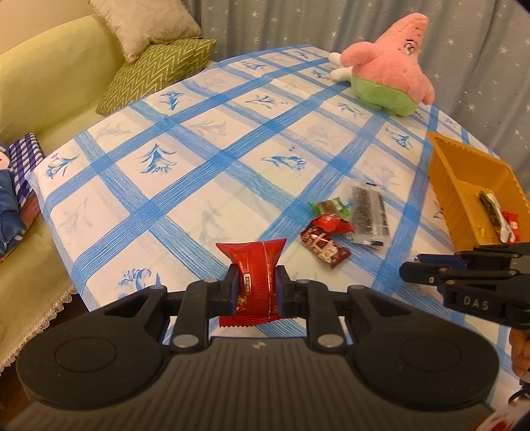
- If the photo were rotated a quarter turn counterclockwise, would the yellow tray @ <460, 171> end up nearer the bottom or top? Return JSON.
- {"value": "top"}
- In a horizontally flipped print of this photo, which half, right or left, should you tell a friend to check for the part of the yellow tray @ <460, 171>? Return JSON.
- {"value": "left"}
